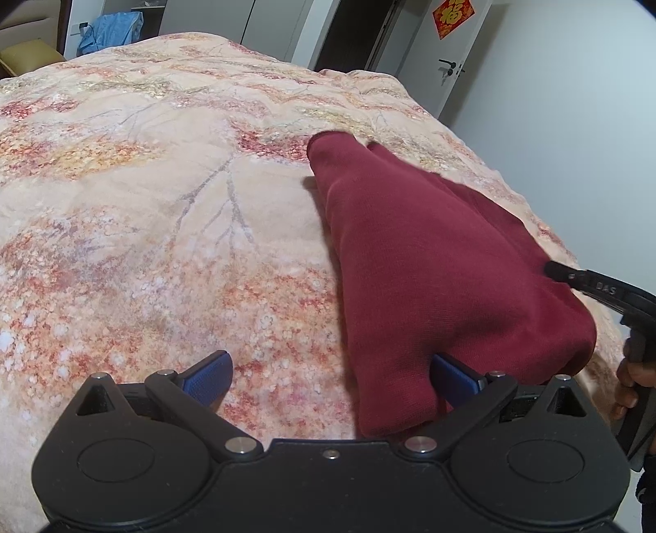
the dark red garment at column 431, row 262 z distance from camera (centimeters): 16.1
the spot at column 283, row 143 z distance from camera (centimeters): 37.4
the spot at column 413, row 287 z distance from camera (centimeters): 15.2
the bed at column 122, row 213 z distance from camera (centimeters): 18.7
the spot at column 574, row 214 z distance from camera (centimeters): 122.4
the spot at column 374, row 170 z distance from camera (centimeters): 22.0
